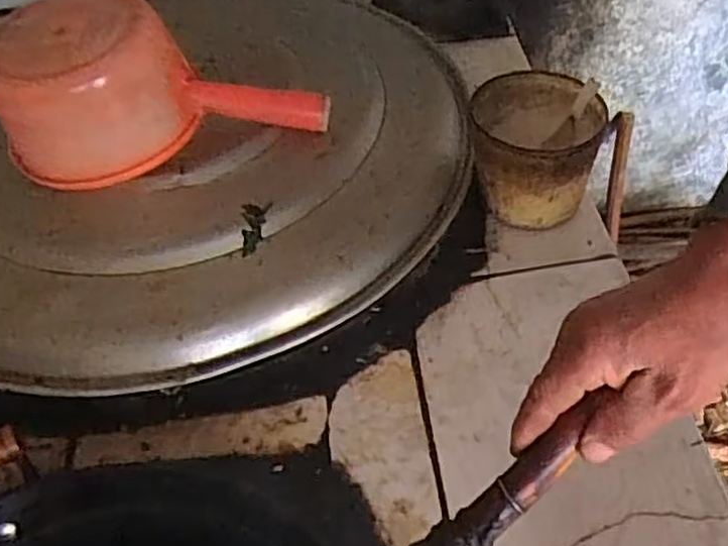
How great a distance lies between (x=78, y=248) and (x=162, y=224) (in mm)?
70

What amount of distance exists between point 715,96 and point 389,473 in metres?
1.157

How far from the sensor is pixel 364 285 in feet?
1.996

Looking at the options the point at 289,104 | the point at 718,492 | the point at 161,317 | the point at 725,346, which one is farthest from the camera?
the point at 289,104

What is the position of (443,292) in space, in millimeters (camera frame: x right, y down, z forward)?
(73, 17, 640)

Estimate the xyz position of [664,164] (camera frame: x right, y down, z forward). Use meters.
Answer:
(0.642, -0.232, 1.441)

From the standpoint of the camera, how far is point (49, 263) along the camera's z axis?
0.619 meters

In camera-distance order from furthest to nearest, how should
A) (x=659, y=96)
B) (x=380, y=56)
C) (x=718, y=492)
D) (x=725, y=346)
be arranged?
(x=659, y=96)
(x=380, y=56)
(x=718, y=492)
(x=725, y=346)

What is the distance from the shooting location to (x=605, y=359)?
1.179 ft

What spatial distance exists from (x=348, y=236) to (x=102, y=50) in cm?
25.8

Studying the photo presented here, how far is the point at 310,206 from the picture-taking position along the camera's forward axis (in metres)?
0.630

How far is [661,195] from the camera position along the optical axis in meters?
1.503

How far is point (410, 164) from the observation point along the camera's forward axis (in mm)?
682

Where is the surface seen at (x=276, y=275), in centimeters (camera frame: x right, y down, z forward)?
(-7.0, 0.1, 59.8)

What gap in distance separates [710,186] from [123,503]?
1378 mm

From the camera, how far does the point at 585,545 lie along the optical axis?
479 millimetres

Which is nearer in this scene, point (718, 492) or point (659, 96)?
point (718, 492)

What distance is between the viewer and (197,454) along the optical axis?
56.3 cm

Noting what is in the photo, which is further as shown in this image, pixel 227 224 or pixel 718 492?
pixel 227 224

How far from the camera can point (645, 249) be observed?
4.758 ft

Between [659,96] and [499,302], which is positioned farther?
[659,96]

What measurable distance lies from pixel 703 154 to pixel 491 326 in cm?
107.1

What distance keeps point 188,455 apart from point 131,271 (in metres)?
0.156
